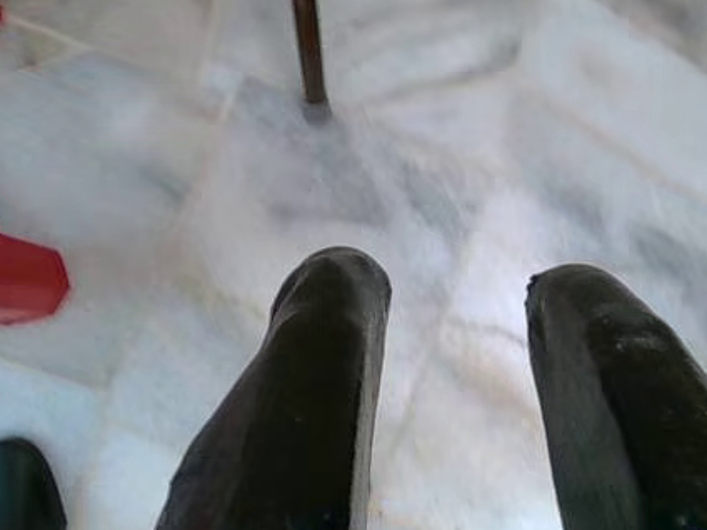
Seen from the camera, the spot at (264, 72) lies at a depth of 660 millimetres.
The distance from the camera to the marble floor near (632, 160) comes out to 652 millimetres.
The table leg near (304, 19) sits 600 millimetres from the camera.
